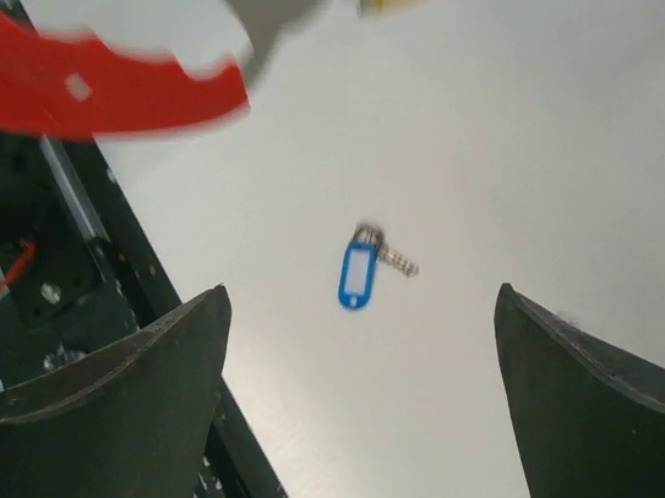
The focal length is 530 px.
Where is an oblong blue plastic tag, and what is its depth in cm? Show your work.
Location: (359, 257)
Endpoints: (351, 308), (363, 242)
Size in pixels = sqrt((363 - 351)^2 + (308 - 242)^2) = 67 px
Physical size: about 4.7 cm
Distance from the camera = focal length * physical size / size in pixels = 530 * 4.7 / 67 = 37.2 cm
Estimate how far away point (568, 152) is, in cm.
36.8
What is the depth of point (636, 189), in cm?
35.1
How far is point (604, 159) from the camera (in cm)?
36.1
